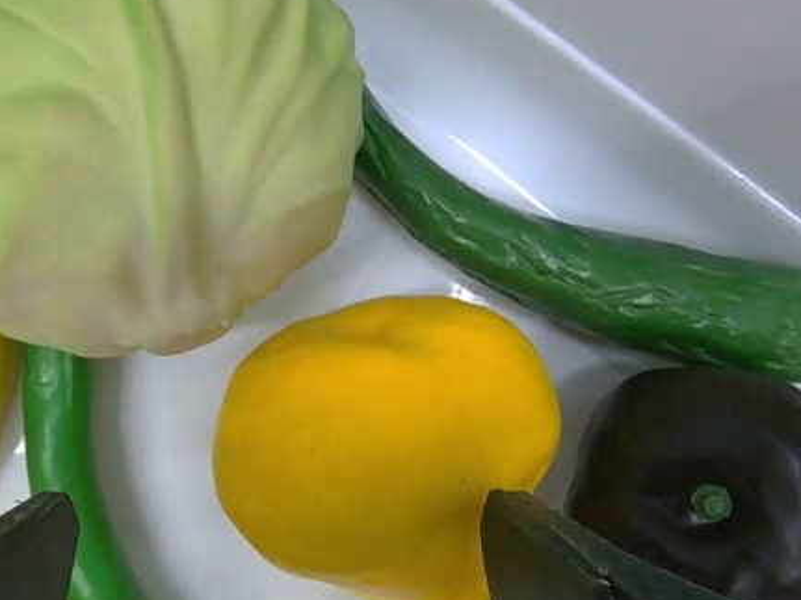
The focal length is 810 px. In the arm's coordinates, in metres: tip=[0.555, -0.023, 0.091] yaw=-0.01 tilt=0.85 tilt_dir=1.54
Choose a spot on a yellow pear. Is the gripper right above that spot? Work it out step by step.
Yellow pear: at (380, 424)
Spot straight below the gripper: (279, 502)
Error right in the image ≈ 0.019 m
Error up in the image ≈ 0.015 m
Image right, in the arm's axes = (cos(yaw), sin(yaw)) = (cos(-0.01), sin(-0.01)) = (1.000, -0.010)
Image up, in the arm's axes = (-sin(yaw), cos(yaw)) = (0.010, 1.000)
Move = error right · image right + error up · image up = 0.019 · (1.000, -0.010) + 0.015 · (0.010, 1.000) = (0.019, 0.015) m
Target = tip + move = (0.555, -0.023) + (0.019, 0.015) = (0.574, -0.008) m
Length of the move = √(0.019² + 0.015²) = 0.024 m
Lined up (within 0.02 m)? 0.024 ≥ 0.02, so no
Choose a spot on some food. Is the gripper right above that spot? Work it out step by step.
Food: at (101, 143)
Spot straight below the gripper: (279, 502)
Error right in the image ≈ -0.028 m
Error up in the image ≈ 0.061 m
Image right, in the arm's axes = (cos(yaw), sin(yaw)) = (cos(-0.01), sin(-0.01)) = (1.000, -0.010)
Image up, in the arm's axes = (-sin(yaw), cos(yaw)) = (0.010, 1.000)
Move = error right · image right + error up · image up = -0.028 · (1.000, -0.010) + 0.061 · (0.010, 1.000) = (-0.027, 0.061) m
Target = tip + move = (0.555, -0.023) + (-0.027, 0.061) = (0.528, 0.038) m
Length of the move = √((-0.027)² + 0.061²) = 0.067 m
Lined up (within 0.02 m)? 0.067 ≥ 0.02, so no
